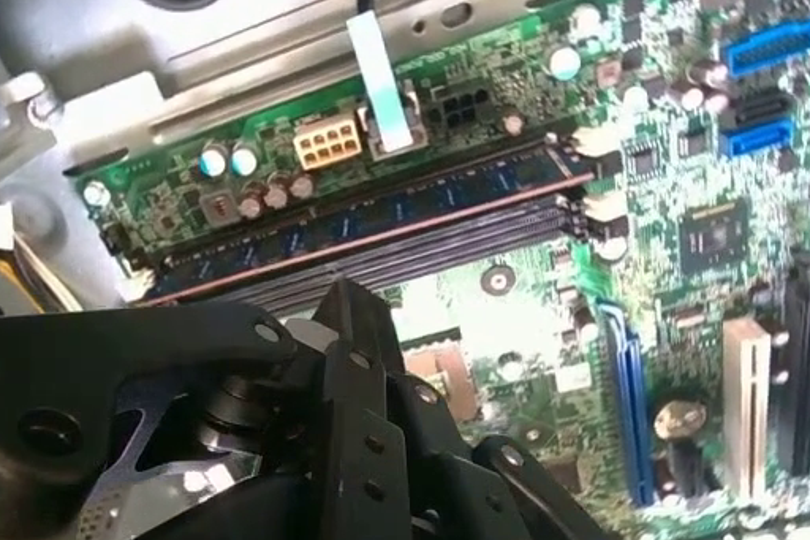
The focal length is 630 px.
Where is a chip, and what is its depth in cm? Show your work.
Position in the image: (711, 233)
Edges: (680, 246), (748, 231)
Apparent size = sqrt((748 - 680)^2 + (246 - 231)^2) = 70 px
Physical size ≈ 2.2 cm
Distance = focal length * physical size / apparent size = 630 * 2.2 / 70 = 19.8 cm
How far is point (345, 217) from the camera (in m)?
0.19
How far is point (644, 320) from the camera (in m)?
0.23
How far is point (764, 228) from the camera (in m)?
0.21
